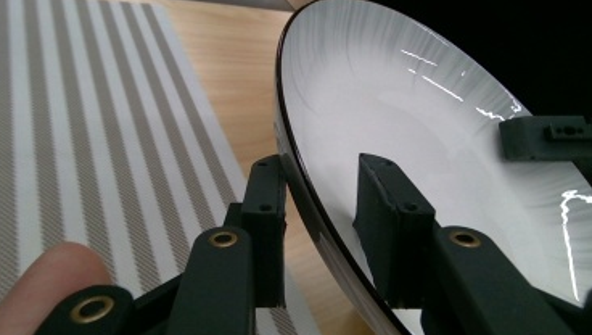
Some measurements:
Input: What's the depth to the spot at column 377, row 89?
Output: 19.9 centimeters.
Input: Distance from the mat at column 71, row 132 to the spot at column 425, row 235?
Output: 26.4 centimeters.
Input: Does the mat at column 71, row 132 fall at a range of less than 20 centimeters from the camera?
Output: Nope.
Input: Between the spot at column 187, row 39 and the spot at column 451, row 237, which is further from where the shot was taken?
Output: The spot at column 187, row 39.
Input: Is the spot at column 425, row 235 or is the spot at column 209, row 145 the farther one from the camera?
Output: The spot at column 209, row 145.
